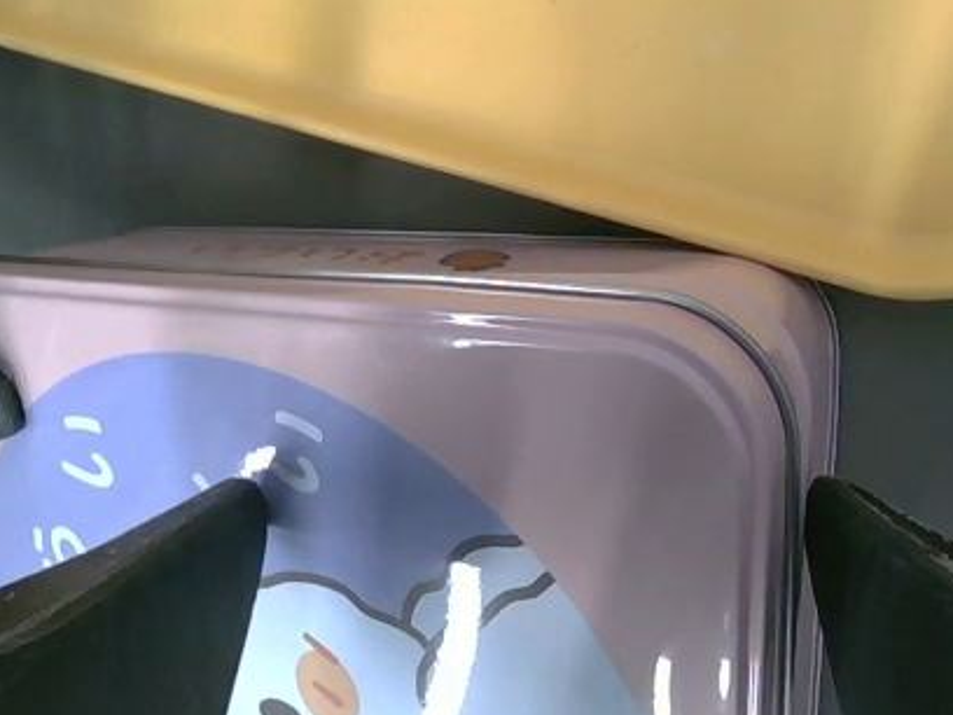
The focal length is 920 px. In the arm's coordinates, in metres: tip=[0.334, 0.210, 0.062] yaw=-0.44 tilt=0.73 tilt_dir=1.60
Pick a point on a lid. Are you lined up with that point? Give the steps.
Lid: at (879, 50)
Where the gripper would land, going straight down: (533, 498)
Offset right in the image ≈ 0.046 m
Offset up in the image ≈ 0.072 m
Image right, in the arm's axes = (cos(yaw), sin(yaw)) = (cos(-0.44), sin(-0.44)) = (0.905, -0.426)
Image up, in the arm's axes = (-sin(yaw), cos(yaw)) = (0.426, 0.905)
Move = offset right * image right + offset up * image up = 0.046 * (0.905, -0.426) + 0.072 * (0.426, 0.905) = (0.072, 0.046) m
New position = tip + move = (0.334, 0.210) + (0.072, 0.046) = (0.406, 0.256) m
Length of the move = sqrt(0.072^2 + 0.046^2) = 0.085 m
Lined up (within 0.02 m)? 0.085 >= 0.02, so no
